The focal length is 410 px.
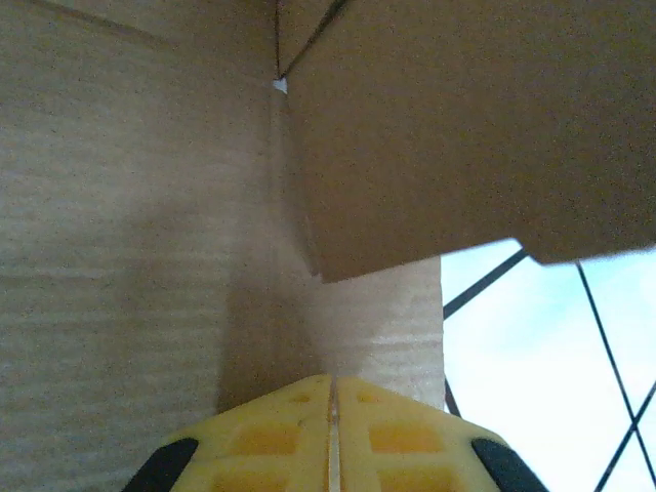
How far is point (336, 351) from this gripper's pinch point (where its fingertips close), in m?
0.012

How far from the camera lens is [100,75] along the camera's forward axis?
0.270 feet

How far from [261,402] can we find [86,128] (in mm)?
64

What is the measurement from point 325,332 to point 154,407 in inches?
1.65

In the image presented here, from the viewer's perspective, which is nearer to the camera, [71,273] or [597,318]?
[71,273]

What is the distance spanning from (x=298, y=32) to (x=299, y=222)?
0.044 m

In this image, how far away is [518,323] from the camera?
0.147m

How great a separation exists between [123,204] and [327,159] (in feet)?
0.142

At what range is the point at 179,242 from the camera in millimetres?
86

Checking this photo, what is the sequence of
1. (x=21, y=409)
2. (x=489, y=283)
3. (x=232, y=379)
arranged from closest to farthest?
(x=21, y=409) < (x=232, y=379) < (x=489, y=283)

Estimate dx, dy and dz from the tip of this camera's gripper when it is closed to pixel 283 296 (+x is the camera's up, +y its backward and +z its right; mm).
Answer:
(23, -4, -12)

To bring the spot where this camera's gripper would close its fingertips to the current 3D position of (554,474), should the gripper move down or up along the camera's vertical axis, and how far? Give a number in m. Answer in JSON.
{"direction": "down", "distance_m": 0.048}

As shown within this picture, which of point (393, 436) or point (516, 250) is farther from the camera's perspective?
point (516, 250)

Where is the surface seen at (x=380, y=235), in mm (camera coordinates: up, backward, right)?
(2, -76, 10)

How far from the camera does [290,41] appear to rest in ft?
0.316

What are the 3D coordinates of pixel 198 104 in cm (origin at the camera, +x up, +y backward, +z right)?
(3.3, -9.3, -2.9)

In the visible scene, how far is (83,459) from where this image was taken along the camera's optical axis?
72 millimetres

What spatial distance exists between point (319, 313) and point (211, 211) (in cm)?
3.6

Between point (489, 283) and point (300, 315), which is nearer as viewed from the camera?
point (300, 315)

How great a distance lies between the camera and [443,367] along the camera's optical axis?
122 millimetres

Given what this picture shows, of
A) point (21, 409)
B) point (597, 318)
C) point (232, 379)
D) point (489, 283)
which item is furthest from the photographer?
point (597, 318)

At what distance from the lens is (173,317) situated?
3.29 inches

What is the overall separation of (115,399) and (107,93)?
0.061 m

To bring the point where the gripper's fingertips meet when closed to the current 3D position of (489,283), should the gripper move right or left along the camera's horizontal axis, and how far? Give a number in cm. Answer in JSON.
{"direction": "right", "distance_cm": 5.5}

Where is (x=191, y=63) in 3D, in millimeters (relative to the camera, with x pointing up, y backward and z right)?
(43, -93, -31)

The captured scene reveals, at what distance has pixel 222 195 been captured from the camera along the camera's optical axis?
93mm

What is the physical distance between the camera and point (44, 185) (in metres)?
0.074
